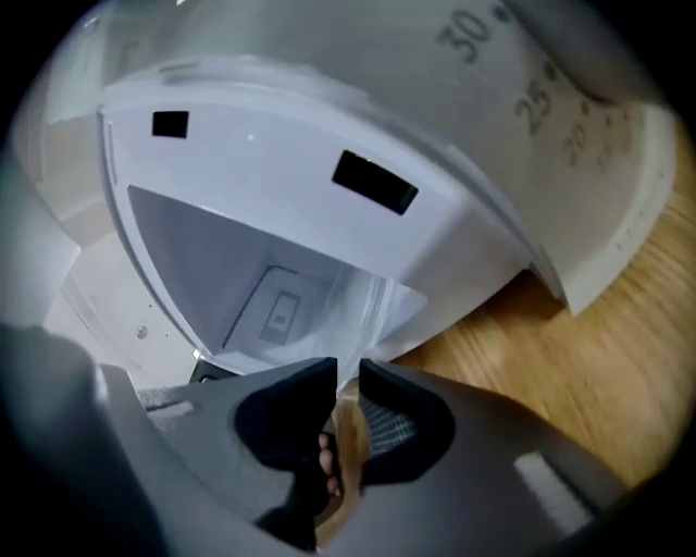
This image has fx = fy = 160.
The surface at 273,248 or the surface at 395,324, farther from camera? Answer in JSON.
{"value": "surface at 273,248"}

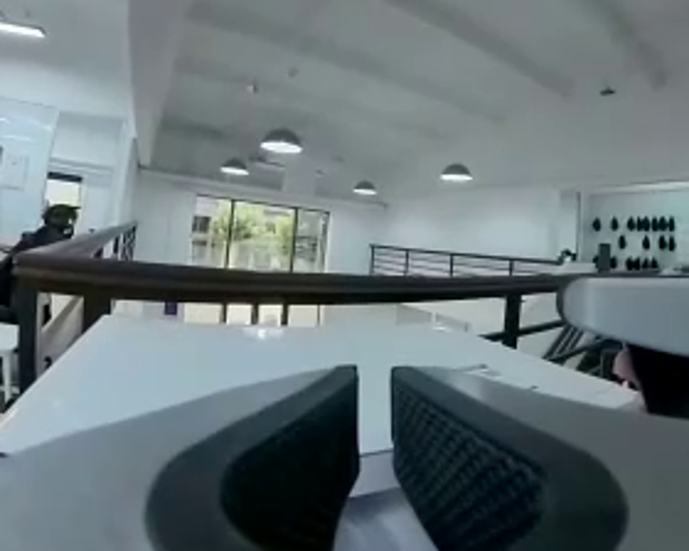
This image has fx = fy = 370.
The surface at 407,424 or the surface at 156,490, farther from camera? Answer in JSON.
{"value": "surface at 407,424"}

